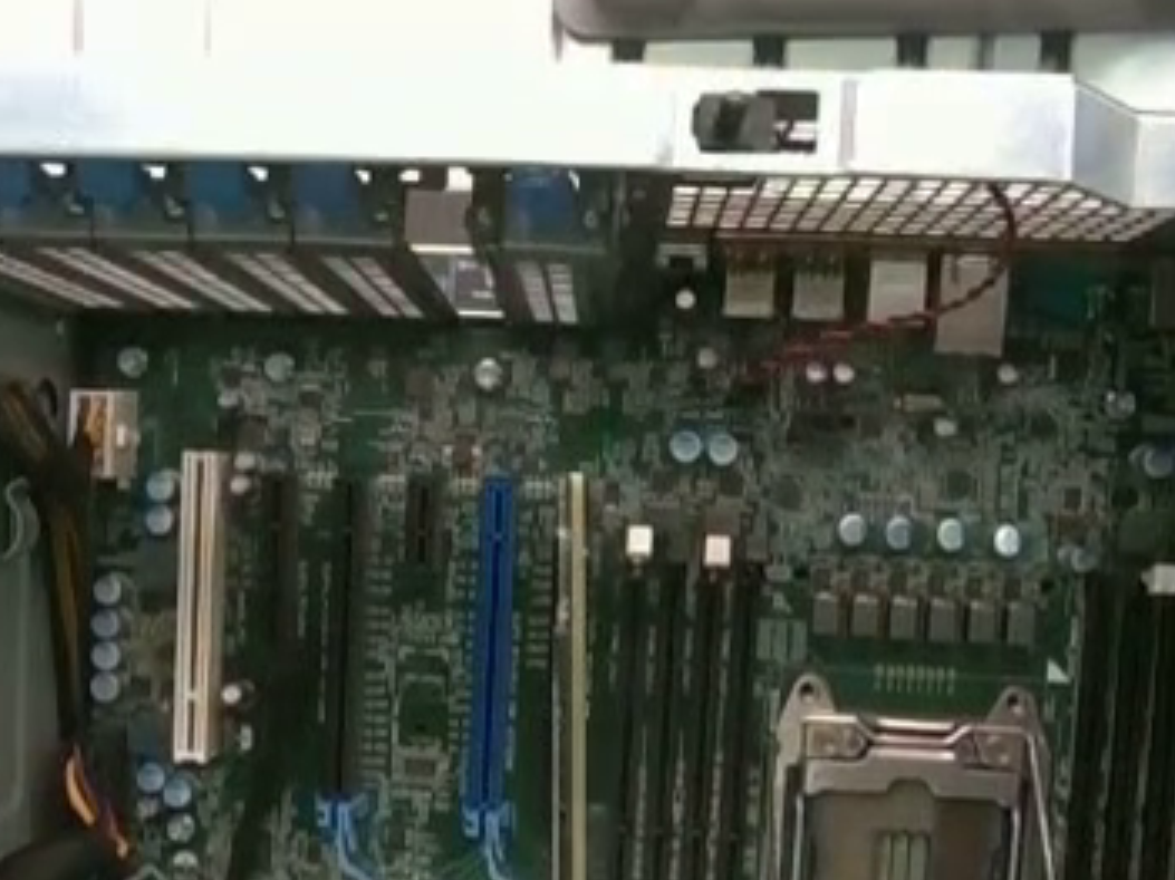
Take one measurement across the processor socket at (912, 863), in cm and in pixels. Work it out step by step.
Physical size ≈ 7.7 cm
Edges: (763, 854), (1043, 872)
Size in pixels = √((1043 - 763)² + (872 - 854)²) = 281 px
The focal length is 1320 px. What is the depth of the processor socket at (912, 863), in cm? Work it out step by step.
Distance = focal length · physical size / size in pixels = 1320 · 7.7 / 281 = 36.2 cm
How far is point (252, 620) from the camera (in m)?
0.372
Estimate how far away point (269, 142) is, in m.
0.215
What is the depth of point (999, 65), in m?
0.367
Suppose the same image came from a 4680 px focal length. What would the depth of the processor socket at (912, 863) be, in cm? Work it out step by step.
Distance = focal length · physical size / size in pixels = 4680 · 7.7 / 281 = 128.2 cm
